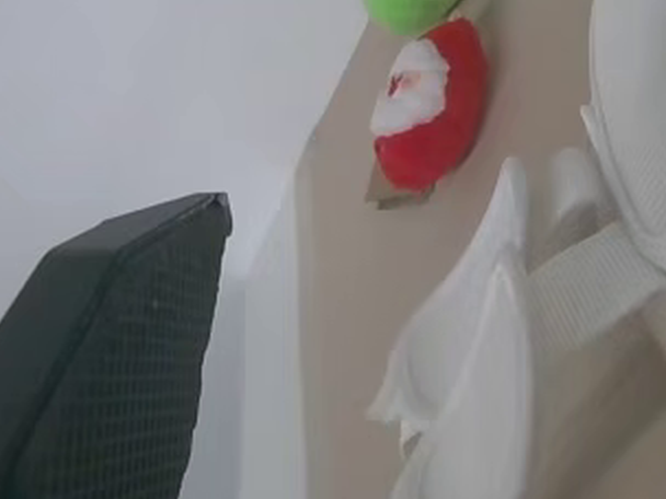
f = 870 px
Input: How far is the point at 590,261 from me, looking through this camera?
[A] 27.2 centimetres
[B] 6.5 centimetres
[C] 10.5 centimetres
[D] 16.9 centimetres
Output: [D] 16.9 centimetres
Input: The point at 320,136 vs the point at 150,257, which is nearer the lens?
[A] the point at 150,257
[B] the point at 320,136
Output: [A] the point at 150,257
Input: the point at 3,456 further than 10 centimetres from cam
[A] No
[B] Yes
Output: [A] No
Input: How much distance separates the camera from the point at 169,497?
[A] 4.7 centimetres
[B] 8.6 centimetres
Output: [B] 8.6 centimetres
